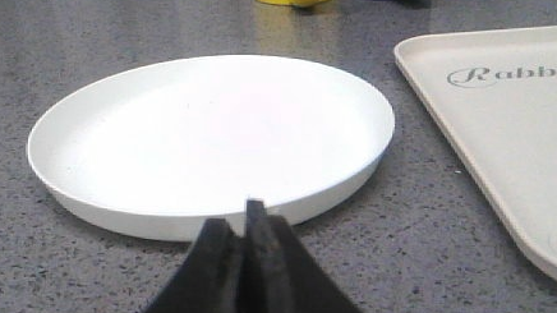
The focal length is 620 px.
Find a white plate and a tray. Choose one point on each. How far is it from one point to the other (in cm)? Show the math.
White plate: at (156, 150), depth ~ 33.7 cm
Tray: at (539, 106), depth ~ 34.4 cm
Offset in the image plane ~ 21.0 cm
Depth offset = 34.4 - 33.7 = 0.7 cm
Total distance = sqrt(offset in the image plane**2 + depth offset**2) = sqrt(21.0**2 + 0.7**2) = 21.0 cm
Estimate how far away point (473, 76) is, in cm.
39.1
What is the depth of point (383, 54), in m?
0.451
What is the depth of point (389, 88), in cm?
39.4
